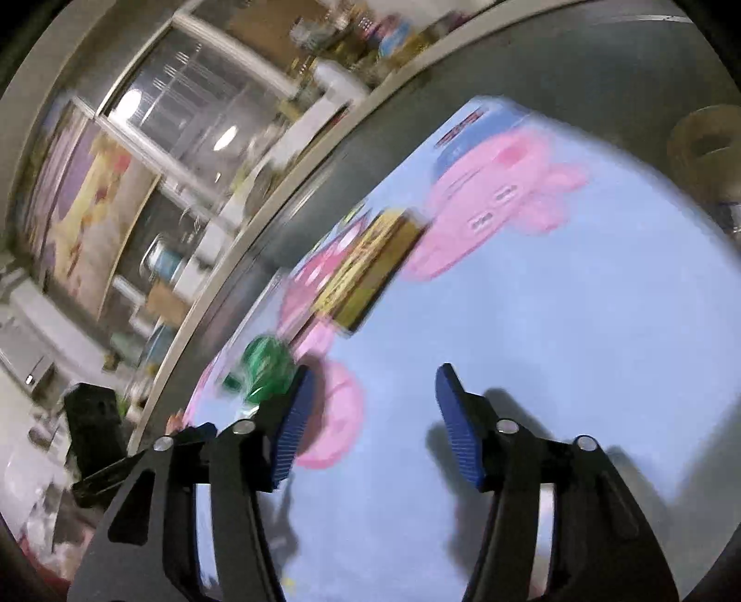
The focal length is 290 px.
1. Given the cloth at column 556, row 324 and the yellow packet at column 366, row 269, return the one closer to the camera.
The nearer one is the cloth.
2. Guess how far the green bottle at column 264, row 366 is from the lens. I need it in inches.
It's about 8.8 inches away.
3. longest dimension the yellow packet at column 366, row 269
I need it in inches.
Somewhere around 4.5 inches.
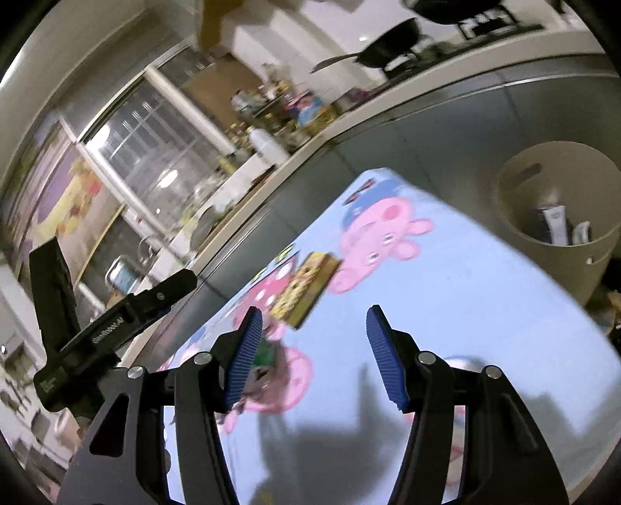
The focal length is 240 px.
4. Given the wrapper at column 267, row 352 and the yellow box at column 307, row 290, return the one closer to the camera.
The nearer one is the wrapper.
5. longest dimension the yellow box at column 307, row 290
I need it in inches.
Somewhere around 4.6 inches.
